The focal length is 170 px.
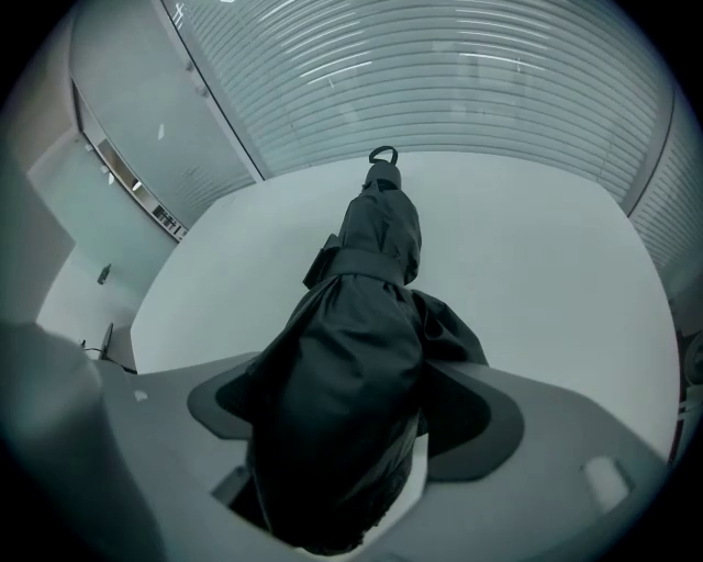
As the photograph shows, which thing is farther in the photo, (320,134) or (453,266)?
(320,134)

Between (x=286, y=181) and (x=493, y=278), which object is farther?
(x=286, y=181)

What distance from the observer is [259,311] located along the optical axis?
0.224 metres

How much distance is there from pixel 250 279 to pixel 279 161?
22.36 inches

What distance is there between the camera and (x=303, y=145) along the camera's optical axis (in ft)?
1.596

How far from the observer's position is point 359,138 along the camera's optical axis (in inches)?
17.12

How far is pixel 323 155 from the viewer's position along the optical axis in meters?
0.508

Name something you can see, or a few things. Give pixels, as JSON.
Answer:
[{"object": "white table", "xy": [537, 263]}]

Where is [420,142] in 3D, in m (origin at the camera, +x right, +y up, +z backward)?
(0.203, 0.404, -0.391)

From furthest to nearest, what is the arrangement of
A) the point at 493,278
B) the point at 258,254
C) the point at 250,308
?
the point at 258,254 > the point at 250,308 > the point at 493,278

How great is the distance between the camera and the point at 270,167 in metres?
0.589

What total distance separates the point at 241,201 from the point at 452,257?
2.152 feet

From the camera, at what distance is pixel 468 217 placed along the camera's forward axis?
0.780ft

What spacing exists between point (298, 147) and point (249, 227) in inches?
14.89

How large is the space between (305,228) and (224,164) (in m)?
0.753

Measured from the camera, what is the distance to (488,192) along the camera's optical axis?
0.847 feet

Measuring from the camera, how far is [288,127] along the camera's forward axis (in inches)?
17.18

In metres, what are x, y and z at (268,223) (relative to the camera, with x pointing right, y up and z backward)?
(-0.190, 0.125, -0.347)
